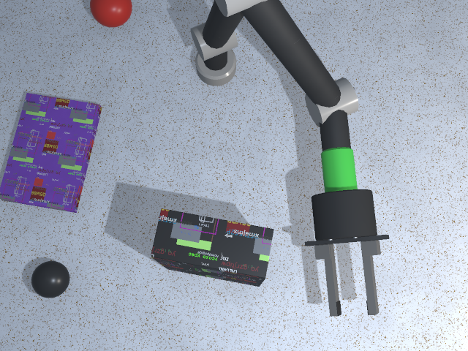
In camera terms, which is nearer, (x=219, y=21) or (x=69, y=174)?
(x=219, y=21)

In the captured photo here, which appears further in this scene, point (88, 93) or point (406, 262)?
point (88, 93)

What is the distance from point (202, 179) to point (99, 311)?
26.7 centimetres

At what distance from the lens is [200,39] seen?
33.01 inches

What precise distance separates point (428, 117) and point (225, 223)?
45.0 cm

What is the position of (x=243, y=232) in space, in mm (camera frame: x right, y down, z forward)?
(13, 74, 711)

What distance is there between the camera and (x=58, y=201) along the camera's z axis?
0.90m

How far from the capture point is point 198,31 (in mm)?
841

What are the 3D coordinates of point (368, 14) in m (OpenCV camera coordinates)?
(0.243, -0.293, 1.001)

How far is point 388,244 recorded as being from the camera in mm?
897

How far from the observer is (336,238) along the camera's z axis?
2.391ft

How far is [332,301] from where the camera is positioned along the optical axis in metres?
0.75

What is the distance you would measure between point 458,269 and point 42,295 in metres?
0.65

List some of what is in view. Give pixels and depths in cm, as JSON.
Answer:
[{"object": "box", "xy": [212, 247], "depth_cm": 70.6}, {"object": "ball", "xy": [50, 279], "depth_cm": 82.8}]

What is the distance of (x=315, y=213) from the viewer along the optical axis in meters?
0.76

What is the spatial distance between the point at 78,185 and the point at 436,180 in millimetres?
593

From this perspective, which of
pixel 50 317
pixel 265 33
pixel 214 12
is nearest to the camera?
pixel 265 33

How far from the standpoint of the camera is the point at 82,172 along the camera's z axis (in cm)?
91.0
